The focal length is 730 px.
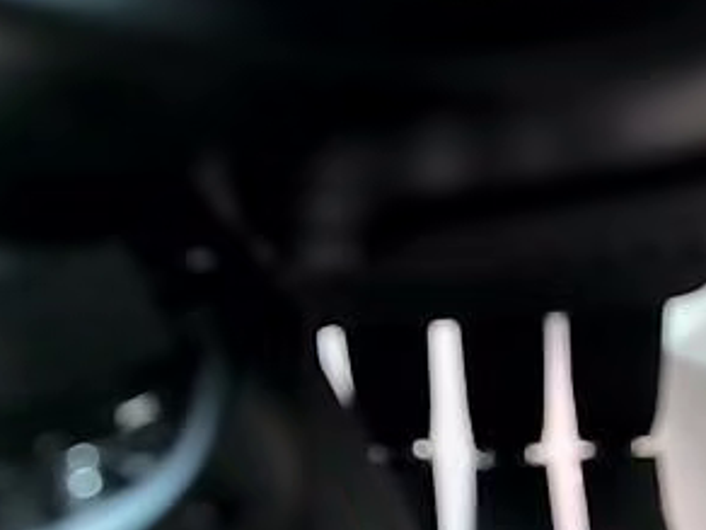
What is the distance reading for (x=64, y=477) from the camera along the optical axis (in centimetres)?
6.3

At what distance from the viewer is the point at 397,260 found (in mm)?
68

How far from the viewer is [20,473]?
0.065 metres

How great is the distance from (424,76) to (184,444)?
33 mm

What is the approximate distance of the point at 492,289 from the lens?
3.25 inches

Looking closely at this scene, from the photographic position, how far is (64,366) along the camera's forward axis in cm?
6.5

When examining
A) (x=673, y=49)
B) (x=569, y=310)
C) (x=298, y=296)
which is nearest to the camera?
(x=673, y=49)

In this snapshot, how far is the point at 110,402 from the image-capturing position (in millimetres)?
65

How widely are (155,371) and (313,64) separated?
0.094ft

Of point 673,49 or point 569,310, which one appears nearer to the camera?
point 673,49

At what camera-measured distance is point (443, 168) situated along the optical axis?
59mm

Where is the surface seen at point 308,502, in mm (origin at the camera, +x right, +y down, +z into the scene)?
(-4, 21, 63)

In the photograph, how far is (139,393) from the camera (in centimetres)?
6.5

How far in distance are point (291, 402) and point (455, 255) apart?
0.020m

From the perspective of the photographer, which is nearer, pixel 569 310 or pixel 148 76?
pixel 148 76

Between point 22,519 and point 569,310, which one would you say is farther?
point 569,310

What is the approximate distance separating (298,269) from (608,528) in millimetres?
94

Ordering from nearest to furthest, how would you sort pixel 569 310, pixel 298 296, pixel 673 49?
pixel 673 49, pixel 298 296, pixel 569 310

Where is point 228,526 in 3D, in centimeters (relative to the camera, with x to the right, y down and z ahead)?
(-1.0, 2.1, 6.0)

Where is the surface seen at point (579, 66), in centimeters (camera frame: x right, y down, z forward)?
(1.6, -1.4, 5.1)

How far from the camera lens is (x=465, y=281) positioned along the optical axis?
7.7cm

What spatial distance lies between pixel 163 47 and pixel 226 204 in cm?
1.3
